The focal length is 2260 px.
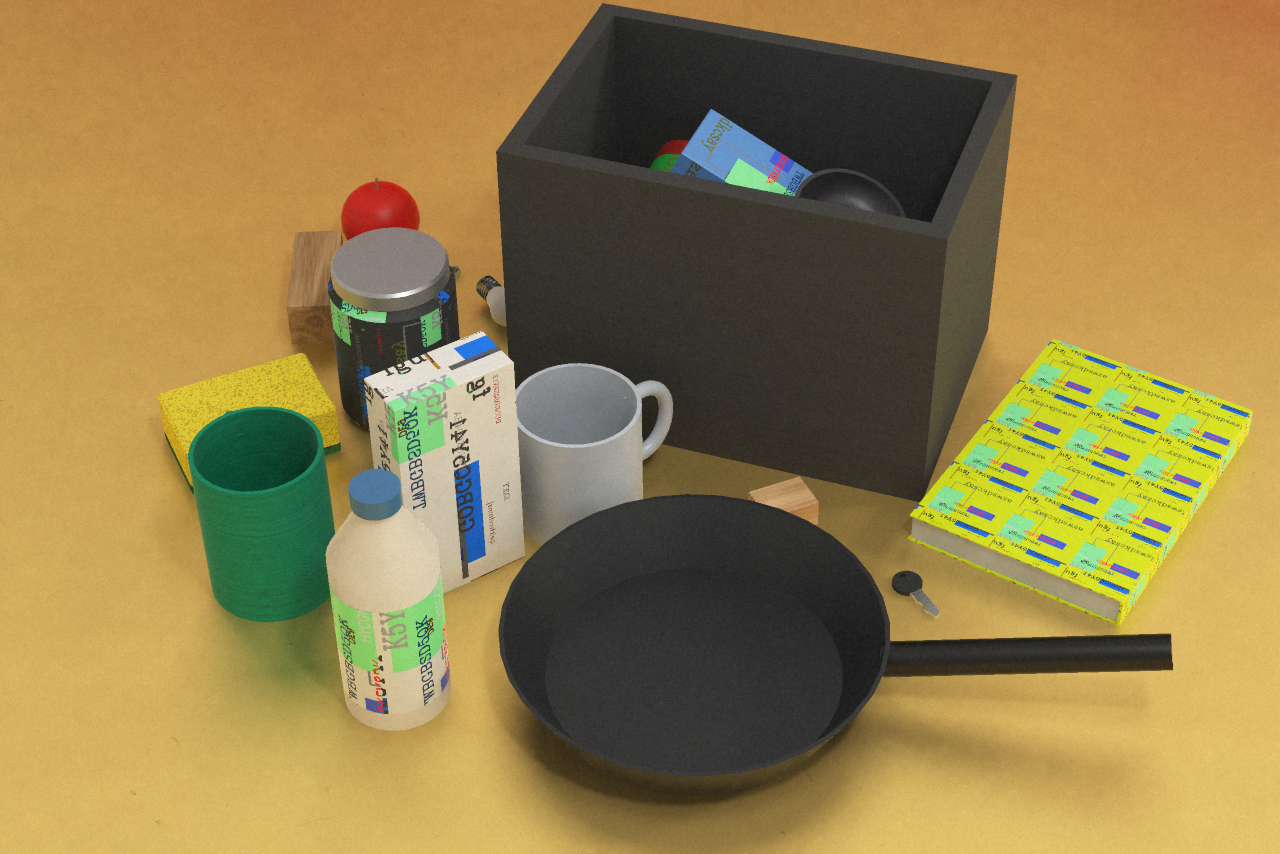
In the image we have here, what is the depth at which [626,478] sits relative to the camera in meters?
1.477

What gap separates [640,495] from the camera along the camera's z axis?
4.954 feet

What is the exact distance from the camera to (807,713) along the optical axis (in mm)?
1386

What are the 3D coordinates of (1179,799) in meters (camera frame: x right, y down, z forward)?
(0.319, 0.220, 1.337)

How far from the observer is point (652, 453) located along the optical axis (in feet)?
5.068

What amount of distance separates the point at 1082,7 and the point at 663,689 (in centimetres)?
91.3

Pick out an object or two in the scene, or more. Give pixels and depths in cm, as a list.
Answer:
- book (1082,480): 151.9 cm

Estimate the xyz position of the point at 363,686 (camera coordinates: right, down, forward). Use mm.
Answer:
(-167, 156, 1364)

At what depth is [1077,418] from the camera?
1567 mm

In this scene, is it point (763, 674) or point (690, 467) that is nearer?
point (763, 674)

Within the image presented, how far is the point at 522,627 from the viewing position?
140.9 cm

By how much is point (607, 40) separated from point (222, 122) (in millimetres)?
447

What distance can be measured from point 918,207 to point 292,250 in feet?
1.615

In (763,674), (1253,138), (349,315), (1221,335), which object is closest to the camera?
(763,674)

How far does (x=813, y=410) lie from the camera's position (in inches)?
59.71

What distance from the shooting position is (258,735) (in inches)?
54.40

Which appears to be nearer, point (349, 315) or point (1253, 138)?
point (349, 315)

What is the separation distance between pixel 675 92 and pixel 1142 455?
0.417 metres
